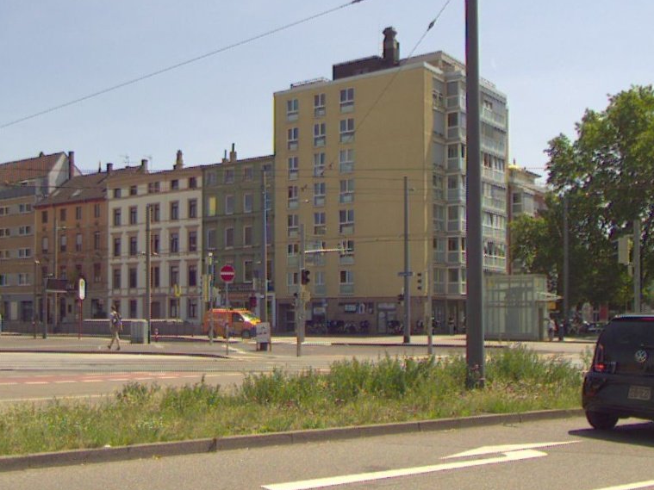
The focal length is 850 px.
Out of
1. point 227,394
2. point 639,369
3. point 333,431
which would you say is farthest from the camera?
point 227,394

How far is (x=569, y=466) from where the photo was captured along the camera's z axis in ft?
27.0

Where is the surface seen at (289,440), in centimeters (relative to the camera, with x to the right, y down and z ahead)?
(-39, 197, 888)

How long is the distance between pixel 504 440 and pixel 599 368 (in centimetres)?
198

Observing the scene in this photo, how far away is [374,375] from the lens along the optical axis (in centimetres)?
1362

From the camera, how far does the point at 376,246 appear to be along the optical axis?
78.2 meters

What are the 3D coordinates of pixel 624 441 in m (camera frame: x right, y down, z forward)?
(3.22, 2.11, 10.03)

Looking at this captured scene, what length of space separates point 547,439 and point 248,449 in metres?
3.55

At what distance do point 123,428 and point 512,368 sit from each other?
8726mm

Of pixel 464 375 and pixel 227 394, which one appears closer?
pixel 227 394

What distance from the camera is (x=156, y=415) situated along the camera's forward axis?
9.83 meters

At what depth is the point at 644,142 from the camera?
235 ft

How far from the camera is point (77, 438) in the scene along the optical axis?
7.70 metres

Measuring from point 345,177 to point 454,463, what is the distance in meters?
73.4

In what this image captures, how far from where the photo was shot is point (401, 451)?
8432 millimetres

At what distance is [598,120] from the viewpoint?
76748 mm

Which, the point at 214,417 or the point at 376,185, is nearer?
the point at 214,417

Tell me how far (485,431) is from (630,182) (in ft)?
219

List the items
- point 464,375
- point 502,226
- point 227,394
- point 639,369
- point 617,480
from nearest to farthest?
point 617,480 → point 639,369 → point 227,394 → point 464,375 → point 502,226

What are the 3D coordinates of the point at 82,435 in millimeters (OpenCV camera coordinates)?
(-2272, 1710, 7591)

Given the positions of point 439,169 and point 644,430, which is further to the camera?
point 439,169

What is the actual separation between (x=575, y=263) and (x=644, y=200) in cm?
868

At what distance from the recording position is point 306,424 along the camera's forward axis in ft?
31.4
